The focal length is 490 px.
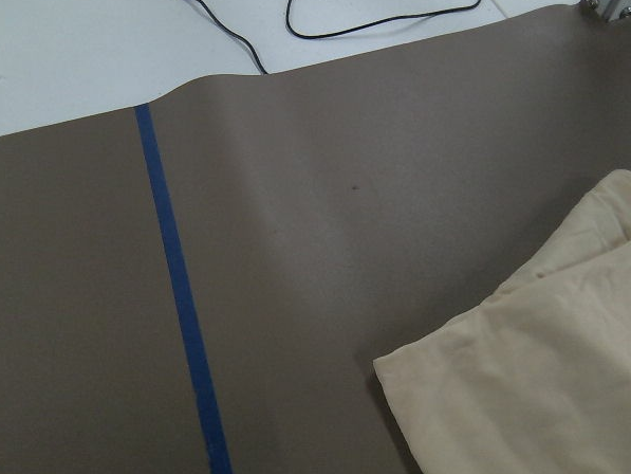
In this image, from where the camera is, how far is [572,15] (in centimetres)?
40.5

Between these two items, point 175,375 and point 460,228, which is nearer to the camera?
point 175,375

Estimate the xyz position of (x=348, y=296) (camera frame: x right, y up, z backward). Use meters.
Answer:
(0.019, -0.034, -0.281)

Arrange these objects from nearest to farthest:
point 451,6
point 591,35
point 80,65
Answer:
point 591,35 < point 80,65 < point 451,6

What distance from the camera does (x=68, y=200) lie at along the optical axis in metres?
0.312

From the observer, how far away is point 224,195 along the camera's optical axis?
0.315m

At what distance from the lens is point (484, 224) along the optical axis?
1.006 feet

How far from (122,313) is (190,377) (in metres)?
0.056

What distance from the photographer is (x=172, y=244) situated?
29.6cm

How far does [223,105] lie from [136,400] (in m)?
0.206

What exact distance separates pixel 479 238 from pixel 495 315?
0.166 ft

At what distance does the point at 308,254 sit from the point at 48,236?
6.27 inches

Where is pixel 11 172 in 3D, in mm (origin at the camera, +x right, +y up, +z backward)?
(-201, 42, -322)

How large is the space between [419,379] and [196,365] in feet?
0.386

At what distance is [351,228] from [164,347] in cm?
12.9

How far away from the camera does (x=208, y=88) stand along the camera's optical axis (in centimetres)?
35.8

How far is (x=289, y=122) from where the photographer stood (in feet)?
1.136

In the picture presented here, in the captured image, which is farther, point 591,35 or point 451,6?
point 451,6

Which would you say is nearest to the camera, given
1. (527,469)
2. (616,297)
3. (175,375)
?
(527,469)

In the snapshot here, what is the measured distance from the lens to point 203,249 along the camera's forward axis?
0.969ft

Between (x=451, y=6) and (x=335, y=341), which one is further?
(x=451, y=6)

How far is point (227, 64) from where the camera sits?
529 mm

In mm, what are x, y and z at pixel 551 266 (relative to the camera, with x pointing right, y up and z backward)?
(136, -17, -285)
